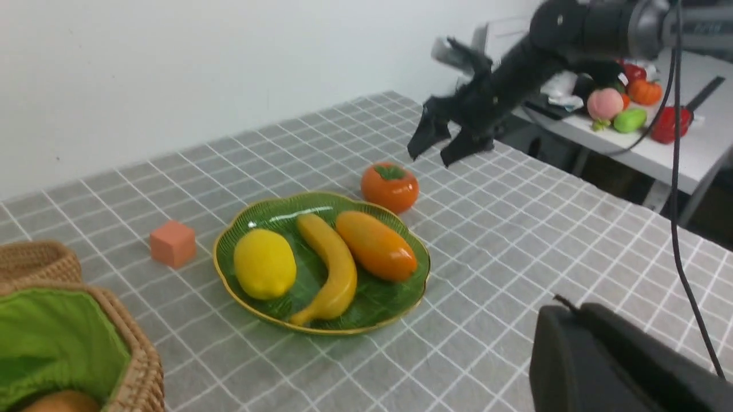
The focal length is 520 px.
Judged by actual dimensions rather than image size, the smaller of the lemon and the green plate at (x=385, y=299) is the lemon.
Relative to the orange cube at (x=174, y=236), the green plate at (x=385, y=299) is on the right in the image.
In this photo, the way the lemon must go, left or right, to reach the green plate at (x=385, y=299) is right.
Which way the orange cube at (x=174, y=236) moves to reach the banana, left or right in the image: right.
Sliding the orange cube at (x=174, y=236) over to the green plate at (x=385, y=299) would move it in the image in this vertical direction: down.
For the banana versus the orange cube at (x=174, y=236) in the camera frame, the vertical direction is down.
